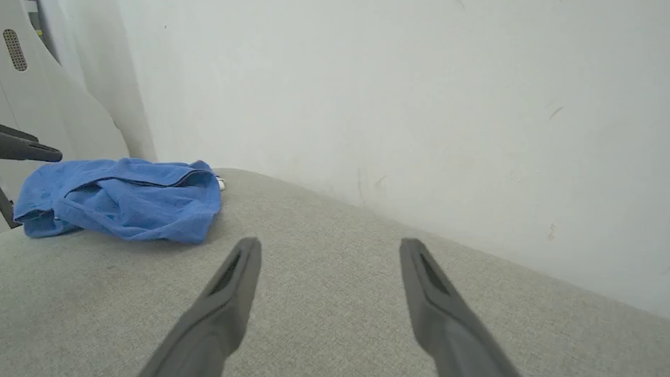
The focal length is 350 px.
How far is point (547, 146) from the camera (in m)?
0.35
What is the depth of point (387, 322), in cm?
23.8
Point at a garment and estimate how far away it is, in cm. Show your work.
Location: (122, 199)
Opposite edges: (19, 195), (220, 203)
Span in pixels = √((220 - 19)² + (203 - 195)²) = 201 px
True span ≈ 20.7 cm
Depth = focal length · true span / span in pixels = 350 · 20.7 / 201 = 36.0 cm
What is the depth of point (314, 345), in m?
0.22
